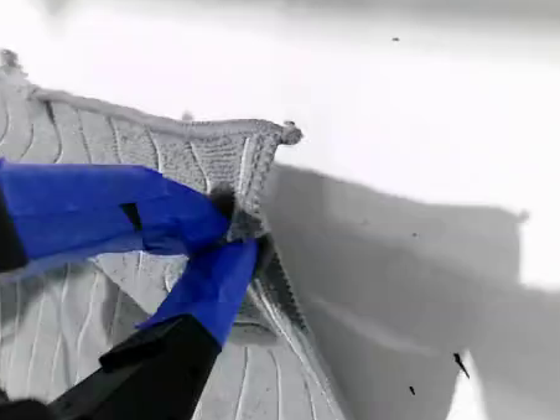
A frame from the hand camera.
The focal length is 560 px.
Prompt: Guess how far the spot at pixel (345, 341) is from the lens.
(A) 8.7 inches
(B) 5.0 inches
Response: (A)

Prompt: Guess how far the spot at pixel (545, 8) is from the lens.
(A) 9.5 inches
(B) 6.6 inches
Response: (B)

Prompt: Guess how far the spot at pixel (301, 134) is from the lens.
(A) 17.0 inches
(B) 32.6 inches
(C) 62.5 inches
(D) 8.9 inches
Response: (D)

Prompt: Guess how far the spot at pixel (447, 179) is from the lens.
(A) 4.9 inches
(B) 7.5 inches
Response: (B)

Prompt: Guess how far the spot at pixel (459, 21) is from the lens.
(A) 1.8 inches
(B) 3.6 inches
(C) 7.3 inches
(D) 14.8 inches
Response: (C)

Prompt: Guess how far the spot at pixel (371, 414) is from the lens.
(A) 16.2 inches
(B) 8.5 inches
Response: (B)

